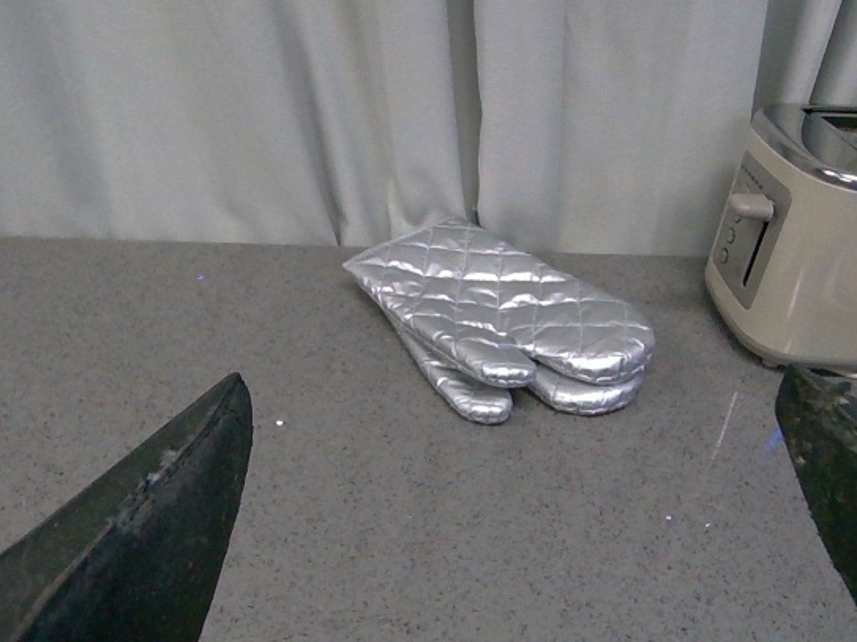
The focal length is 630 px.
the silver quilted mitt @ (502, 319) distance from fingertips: 444 millimetres
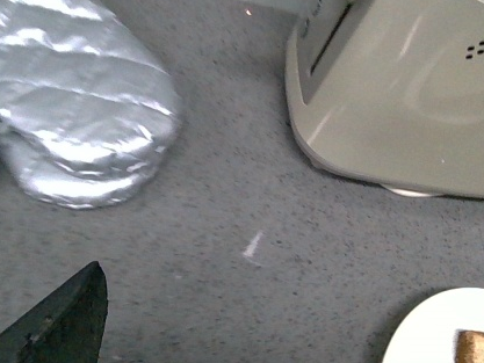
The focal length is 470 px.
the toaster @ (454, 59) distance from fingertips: 195 millimetres
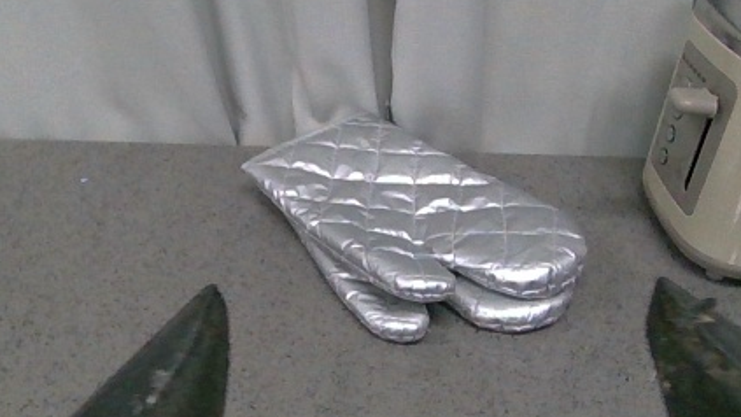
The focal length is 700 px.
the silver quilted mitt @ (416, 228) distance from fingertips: 443 millimetres
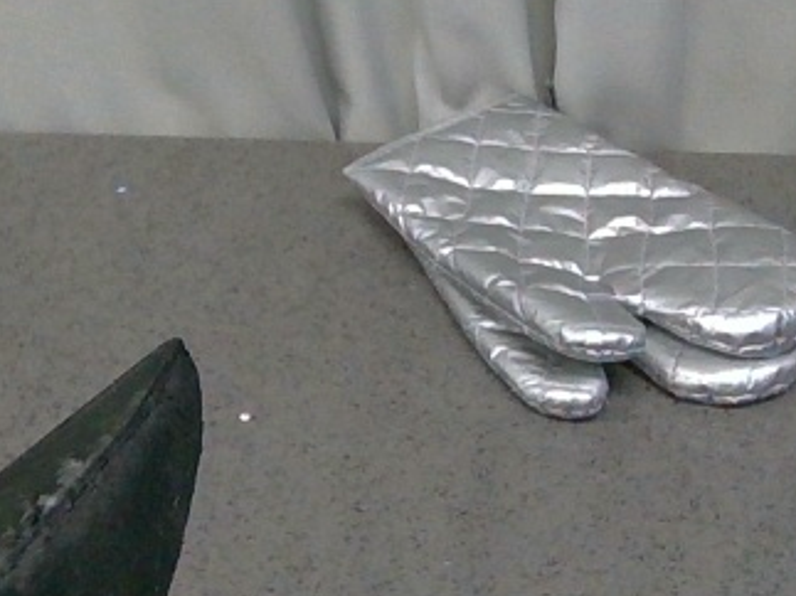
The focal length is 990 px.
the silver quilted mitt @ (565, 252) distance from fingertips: 442 millimetres
